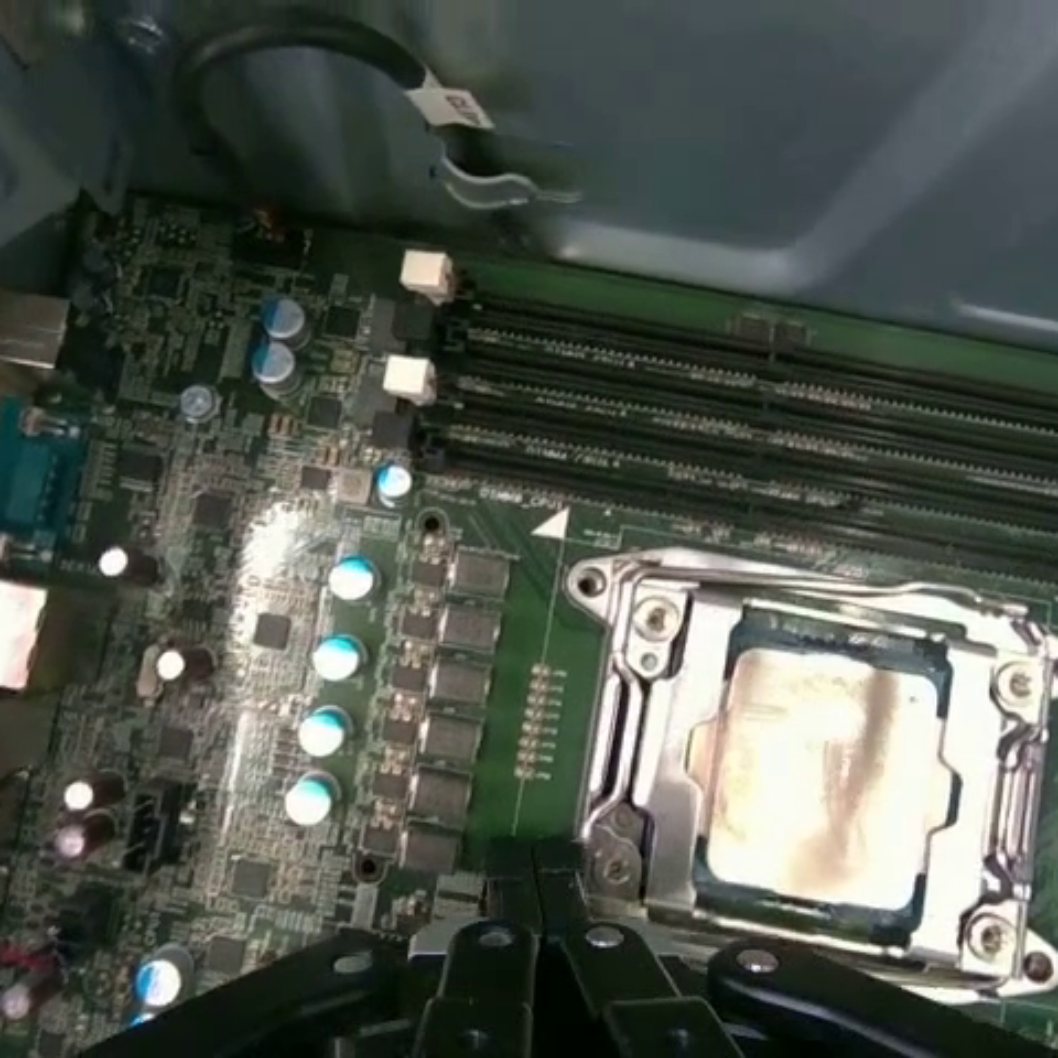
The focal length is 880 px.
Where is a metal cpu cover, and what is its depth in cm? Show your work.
Position in the image: (818, 748)
Edges: (591, 745), (1037, 804)
Size in the image = √((1037 − 591)² + (804 − 745)²) = 450 px
True size ≈ 8.4 cm
Depth = focal length × true size ÷ size in the image = 880 × 8.4 ÷ 450 = 16.4 cm
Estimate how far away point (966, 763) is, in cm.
16.0
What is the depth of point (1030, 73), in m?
0.107
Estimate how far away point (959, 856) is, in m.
0.158
